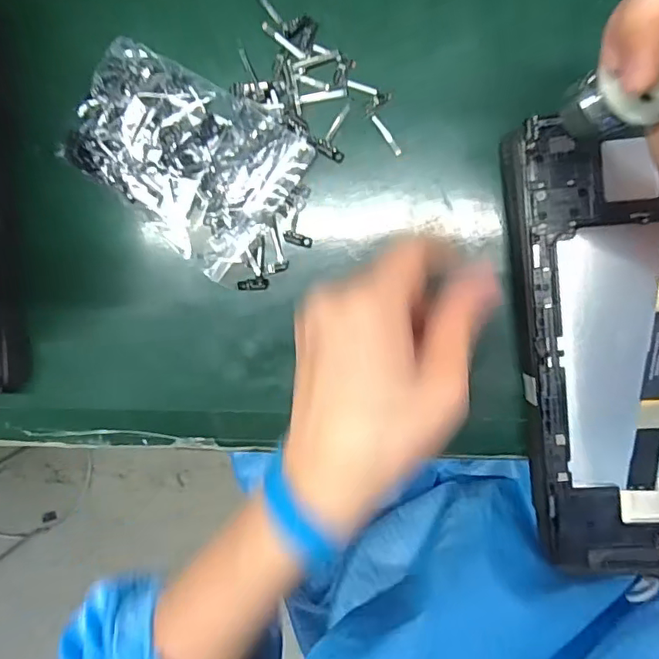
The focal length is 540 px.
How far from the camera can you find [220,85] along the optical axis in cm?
31.5

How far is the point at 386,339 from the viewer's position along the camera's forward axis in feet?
0.702

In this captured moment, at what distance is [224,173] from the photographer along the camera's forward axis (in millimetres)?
320

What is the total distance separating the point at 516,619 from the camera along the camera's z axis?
0.266m

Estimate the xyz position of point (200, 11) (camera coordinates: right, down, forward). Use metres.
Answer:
(-0.080, -0.197, 0.316)

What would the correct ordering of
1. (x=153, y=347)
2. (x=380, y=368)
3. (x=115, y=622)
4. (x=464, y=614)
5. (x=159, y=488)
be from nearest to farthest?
(x=380, y=368) → (x=464, y=614) → (x=115, y=622) → (x=153, y=347) → (x=159, y=488)

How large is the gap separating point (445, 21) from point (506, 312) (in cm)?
17.4

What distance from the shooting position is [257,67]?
1.033 ft

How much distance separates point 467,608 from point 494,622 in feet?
0.041

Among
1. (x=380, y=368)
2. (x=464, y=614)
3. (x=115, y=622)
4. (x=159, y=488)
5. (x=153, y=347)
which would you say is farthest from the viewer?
(x=159, y=488)

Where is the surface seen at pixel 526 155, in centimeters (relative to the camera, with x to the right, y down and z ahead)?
(10.5, -9.4, 29.0)

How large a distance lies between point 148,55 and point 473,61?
0.639 ft

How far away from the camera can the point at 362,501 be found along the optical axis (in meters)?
0.228

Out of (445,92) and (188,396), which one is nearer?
(445,92)

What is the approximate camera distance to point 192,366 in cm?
34.7

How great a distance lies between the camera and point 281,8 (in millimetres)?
312

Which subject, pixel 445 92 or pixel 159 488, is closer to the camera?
pixel 445 92

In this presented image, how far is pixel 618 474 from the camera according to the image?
30.3 centimetres

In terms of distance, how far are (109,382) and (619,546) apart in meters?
0.314

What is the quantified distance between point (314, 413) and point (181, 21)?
0.841 ft

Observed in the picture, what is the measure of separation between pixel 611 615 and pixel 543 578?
0.108ft

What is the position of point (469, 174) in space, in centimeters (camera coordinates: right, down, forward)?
(8.1, -9.2, 31.5)

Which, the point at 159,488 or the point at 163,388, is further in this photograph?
the point at 159,488
